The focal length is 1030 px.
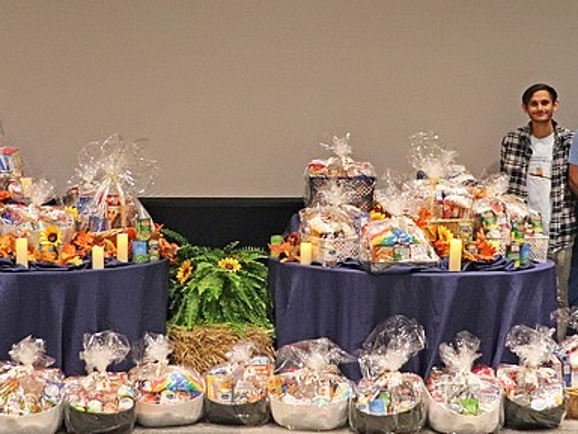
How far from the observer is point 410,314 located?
4305 millimetres

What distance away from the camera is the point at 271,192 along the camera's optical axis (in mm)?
5602

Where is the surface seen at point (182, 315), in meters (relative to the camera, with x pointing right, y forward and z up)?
(-0.48, 4.71, -0.45)

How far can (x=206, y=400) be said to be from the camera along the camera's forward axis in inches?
164

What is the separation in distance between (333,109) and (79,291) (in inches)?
79.5

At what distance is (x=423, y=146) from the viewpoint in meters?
5.25

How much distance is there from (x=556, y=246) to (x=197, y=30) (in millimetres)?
2161

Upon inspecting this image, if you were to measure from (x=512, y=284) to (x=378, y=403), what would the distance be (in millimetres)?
790

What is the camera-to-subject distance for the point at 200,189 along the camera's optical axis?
5.56 m

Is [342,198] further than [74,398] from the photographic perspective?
Yes

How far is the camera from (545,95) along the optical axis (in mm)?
5268

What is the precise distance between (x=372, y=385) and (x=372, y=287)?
433 mm

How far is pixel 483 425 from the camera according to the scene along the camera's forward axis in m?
4.04

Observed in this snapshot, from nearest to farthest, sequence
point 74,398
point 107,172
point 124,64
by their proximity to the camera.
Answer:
point 74,398, point 107,172, point 124,64

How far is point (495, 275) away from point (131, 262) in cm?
154

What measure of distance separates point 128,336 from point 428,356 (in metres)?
1.24

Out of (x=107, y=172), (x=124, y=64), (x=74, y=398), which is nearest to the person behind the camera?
(x=74, y=398)

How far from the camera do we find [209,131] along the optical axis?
219 inches

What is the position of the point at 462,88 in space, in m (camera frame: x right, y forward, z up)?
(0.94, 5.69, 0.70)

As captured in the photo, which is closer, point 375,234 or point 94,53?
point 375,234

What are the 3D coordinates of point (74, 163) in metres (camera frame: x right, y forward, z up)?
(-1.15, 5.48, 0.29)

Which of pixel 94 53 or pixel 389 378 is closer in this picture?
pixel 389 378

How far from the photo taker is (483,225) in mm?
4530
